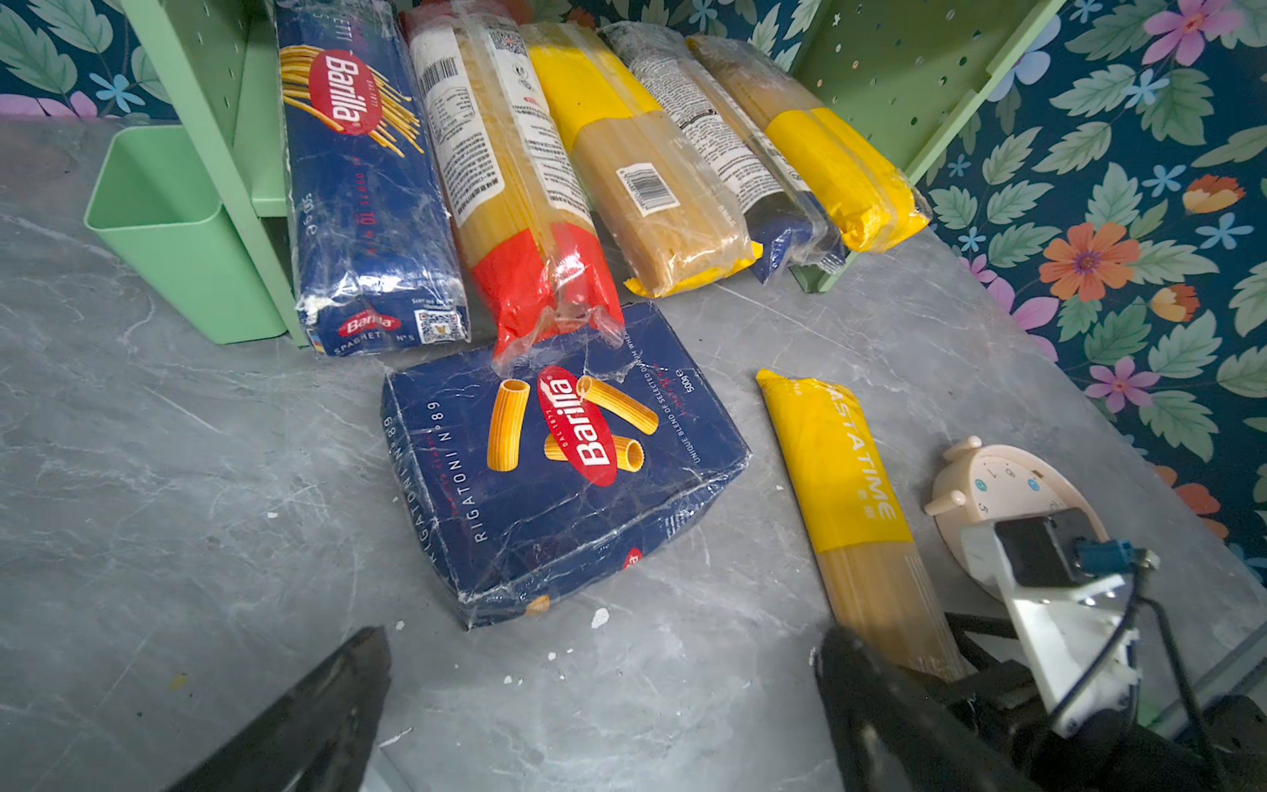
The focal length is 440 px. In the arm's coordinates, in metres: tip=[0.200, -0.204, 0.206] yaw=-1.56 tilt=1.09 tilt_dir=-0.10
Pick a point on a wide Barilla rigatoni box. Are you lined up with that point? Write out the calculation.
Wide Barilla rigatoni box: at (562, 466)
Where the gripper would land, going straight down: (529, 707)
Error right in the image ≈ 0.004 m
Error up in the image ≈ 0.109 m
Image right, in the arm's axes = (cos(yaw), sin(yaw)) = (cos(-1.56), sin(-1.56)) = (0.011, -1.000)
Image up, in the arm's axes = (-sin(yaw), cos(yaw)) = (1.000, 0.011)
Move = error right * image right + error up * image up = 0.004 * (0.011, -1.000) + 0.109 * (1.000, 0.011) = (0.109, -0.003) m
Target = tip + move = (0.200, -0.204) + (0.109, -0.003) = (0.309, -0.207) m
Distance to move = sqrt(0.109^2 + (-0.003)^2) = 0.109 m
Lined up (within 0.02 m)? 0.109 >= 0.02, so no
